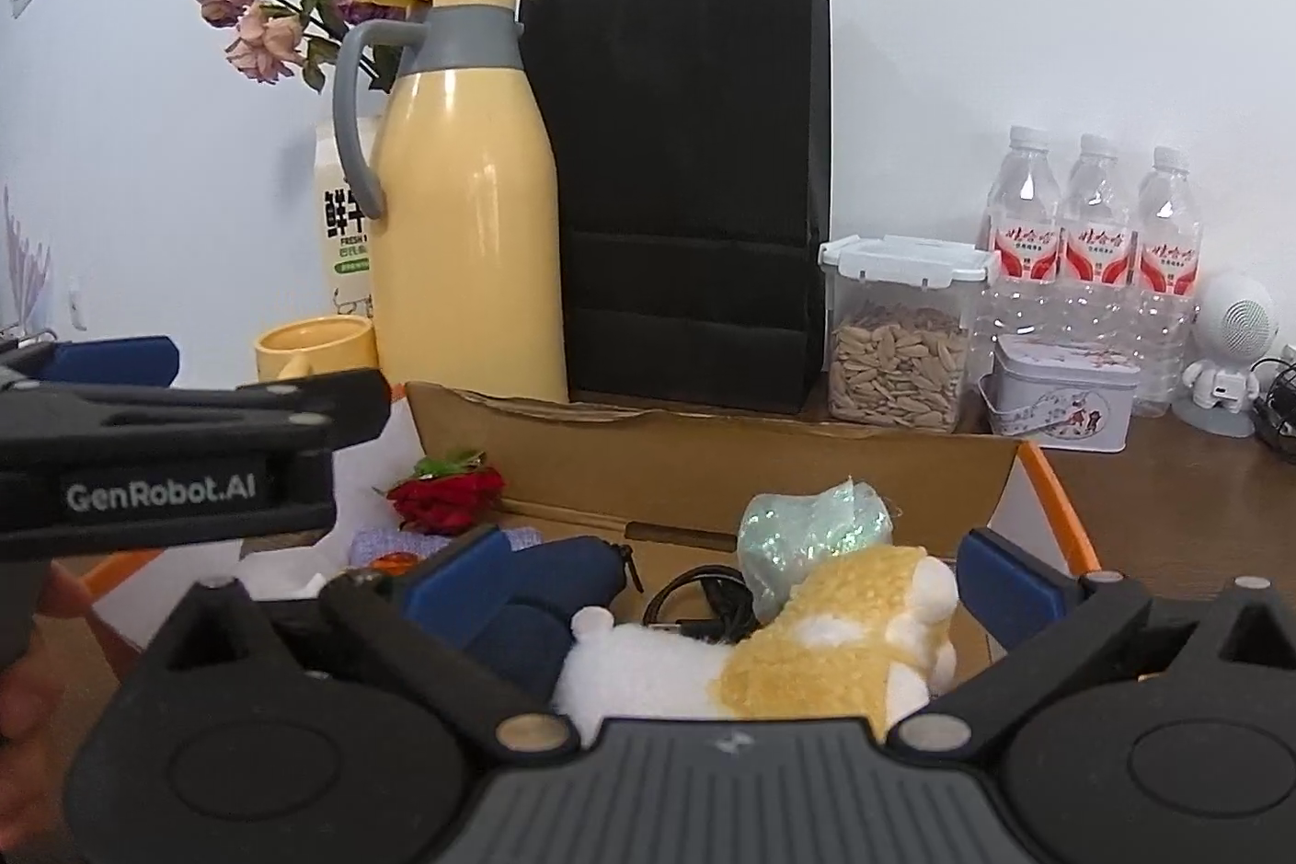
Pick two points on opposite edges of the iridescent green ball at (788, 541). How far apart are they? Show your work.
Physical size ~ 6.4 cm
Edge pixels: (741, 572), (872, 487)
Apparent size = sqrt((872 - 741)**2 + (572 - 487)**2) = 156 px
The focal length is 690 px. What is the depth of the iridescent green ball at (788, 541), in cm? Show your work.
Distance = focal length * physical size / apparent size = 690 * 6.4 / 156 = 28.3 cm
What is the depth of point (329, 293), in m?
0.512
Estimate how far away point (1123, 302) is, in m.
0.495
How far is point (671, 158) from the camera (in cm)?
49.5
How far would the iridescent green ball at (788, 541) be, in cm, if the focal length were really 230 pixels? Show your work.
Distance = focal length * physical size / apparent size = 230 * 6.4 / 156 = 9.4 cm
